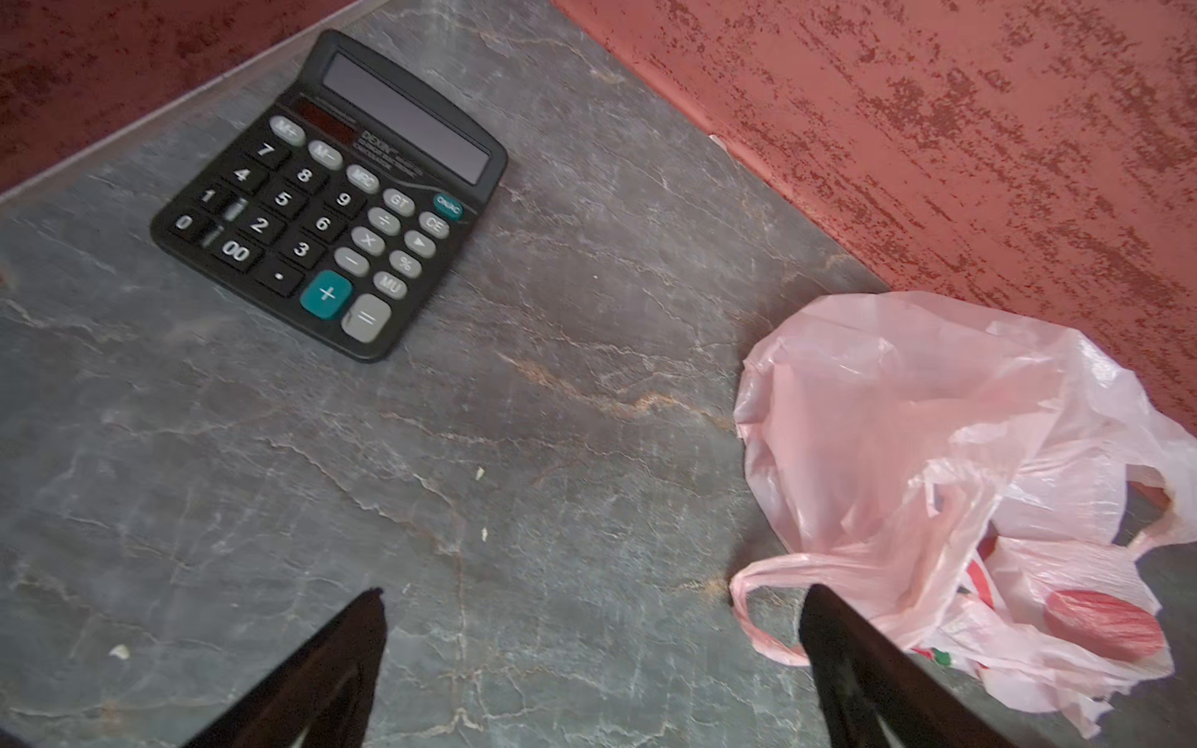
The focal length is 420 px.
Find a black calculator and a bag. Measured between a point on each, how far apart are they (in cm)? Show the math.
Black calculator: pixel (326, 219), depth ~ 22.0 cm
Bag: pixel (941, 424), depth ~ 20.9 cm
Gap in the image plane ~ 32.9 cm
Depth gap = 22.0 - 20.9 = 1.1 cm
Total distance = sqrt(gap in the image plane**2 + depth gap**2) = sqrt(32.9**2 + 1.1**2) = 32.9 cm
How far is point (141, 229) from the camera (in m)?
0.206
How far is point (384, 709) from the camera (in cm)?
18.0
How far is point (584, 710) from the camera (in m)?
0.208
